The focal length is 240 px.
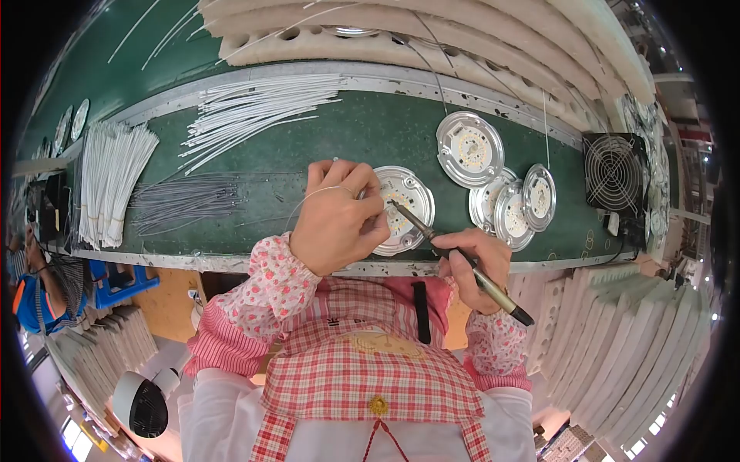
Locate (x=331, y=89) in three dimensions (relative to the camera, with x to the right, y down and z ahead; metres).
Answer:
(-0.047, -0.186, 0.243)

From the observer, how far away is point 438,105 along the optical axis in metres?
0.265

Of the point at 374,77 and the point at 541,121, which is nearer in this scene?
the point at 374,77

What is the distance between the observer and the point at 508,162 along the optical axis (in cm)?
29.3

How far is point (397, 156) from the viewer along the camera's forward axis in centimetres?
27.4

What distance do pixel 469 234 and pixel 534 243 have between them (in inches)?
8.46

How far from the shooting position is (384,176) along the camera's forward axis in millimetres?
272

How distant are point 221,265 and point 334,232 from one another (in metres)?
0.178

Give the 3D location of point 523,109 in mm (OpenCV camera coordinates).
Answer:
(247, -211, 274)

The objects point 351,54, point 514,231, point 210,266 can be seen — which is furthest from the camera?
point 514,231

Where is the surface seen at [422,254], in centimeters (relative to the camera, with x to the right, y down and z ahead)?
(6.9, 1.7, 30.0)

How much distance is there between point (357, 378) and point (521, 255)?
0.307 meters

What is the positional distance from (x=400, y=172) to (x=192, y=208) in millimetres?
277

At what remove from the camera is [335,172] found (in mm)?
226

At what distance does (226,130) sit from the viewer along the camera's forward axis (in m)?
0.235

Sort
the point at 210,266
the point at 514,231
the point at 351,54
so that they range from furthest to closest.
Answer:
the point at 514,231 > the point at 210,266 > the point at 351,54

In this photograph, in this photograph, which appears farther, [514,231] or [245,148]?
[514,231]

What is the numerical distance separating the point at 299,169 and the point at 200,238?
0.166 metres

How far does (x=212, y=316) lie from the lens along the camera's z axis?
239 mm

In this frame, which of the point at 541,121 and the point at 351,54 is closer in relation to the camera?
the point at 351,54

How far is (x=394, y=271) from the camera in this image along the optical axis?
0.987 ft

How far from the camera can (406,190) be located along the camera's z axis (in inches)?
11.01

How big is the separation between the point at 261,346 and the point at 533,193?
428 mm
